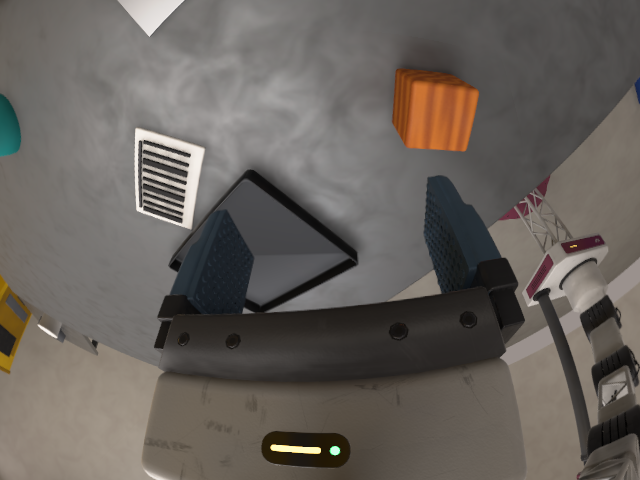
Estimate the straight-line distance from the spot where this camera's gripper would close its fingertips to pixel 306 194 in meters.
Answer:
0.195

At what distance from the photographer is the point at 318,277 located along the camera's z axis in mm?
426

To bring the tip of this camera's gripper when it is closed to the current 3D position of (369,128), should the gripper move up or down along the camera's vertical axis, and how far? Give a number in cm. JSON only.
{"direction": "up", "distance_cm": 10.5}

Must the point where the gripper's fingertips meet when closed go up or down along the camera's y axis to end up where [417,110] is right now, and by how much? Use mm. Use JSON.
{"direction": "up", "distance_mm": 92}

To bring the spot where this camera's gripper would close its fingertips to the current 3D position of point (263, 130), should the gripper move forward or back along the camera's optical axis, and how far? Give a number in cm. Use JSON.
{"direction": "forward", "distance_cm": 12.8}

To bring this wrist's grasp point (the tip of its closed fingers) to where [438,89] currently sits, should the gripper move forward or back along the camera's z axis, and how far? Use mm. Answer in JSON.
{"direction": "forward", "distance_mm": 37}

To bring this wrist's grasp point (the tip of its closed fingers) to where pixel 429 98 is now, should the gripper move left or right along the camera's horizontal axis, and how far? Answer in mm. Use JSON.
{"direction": "right", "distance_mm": 79}

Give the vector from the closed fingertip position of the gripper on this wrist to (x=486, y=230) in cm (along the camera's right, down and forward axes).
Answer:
(5.3, 0.6, -5.0)

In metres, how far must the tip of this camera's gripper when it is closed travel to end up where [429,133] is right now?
0.133

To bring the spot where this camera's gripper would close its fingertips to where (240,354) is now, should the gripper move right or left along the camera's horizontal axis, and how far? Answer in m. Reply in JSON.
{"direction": "left", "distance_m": 0.025}

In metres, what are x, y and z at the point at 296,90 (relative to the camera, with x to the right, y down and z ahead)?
(-0.022, -0.143, 0.228)

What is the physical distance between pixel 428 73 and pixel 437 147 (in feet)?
0.230

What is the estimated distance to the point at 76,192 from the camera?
305 mm

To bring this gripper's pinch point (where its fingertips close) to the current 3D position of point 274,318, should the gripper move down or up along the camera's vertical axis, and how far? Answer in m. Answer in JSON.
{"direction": "down", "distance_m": 0.030}

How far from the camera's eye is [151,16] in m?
0.155

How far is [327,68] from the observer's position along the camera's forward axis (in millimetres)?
212

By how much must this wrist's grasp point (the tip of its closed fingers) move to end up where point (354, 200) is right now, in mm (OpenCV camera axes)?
(38, -39, 194)

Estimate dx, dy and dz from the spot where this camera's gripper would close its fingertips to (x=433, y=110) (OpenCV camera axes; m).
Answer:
(0.085, -0.093, 0.051)

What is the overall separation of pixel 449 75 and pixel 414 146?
8.4 centimetres

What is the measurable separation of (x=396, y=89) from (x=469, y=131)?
0.076 m
